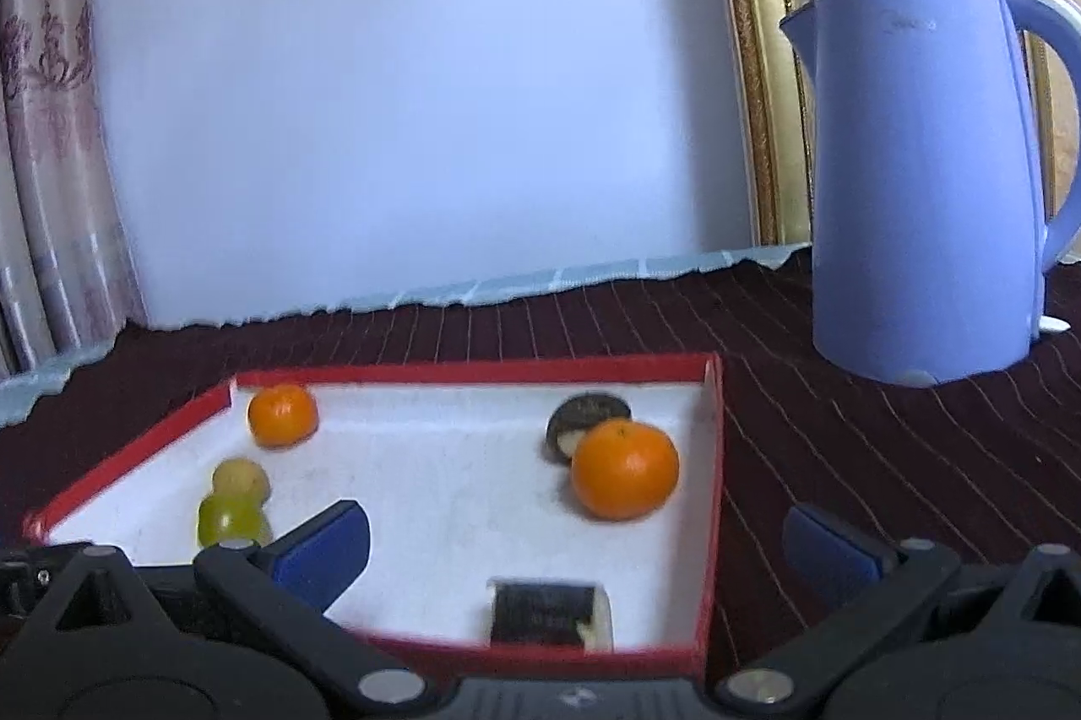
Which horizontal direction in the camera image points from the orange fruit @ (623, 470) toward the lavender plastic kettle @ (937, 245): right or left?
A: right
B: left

A

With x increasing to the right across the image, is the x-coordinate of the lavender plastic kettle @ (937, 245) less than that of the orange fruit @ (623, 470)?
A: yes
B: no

B

